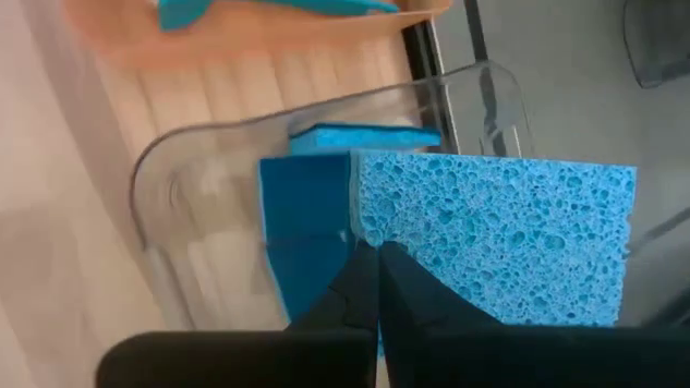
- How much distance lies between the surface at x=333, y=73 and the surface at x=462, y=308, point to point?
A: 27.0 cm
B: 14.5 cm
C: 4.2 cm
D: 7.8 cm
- A
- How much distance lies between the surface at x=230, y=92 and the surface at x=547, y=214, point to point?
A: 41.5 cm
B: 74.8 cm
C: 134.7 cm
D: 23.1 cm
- D
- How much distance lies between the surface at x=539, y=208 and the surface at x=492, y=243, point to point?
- 2.0 cm.
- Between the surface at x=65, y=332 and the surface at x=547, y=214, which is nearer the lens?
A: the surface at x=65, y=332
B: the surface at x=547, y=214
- B
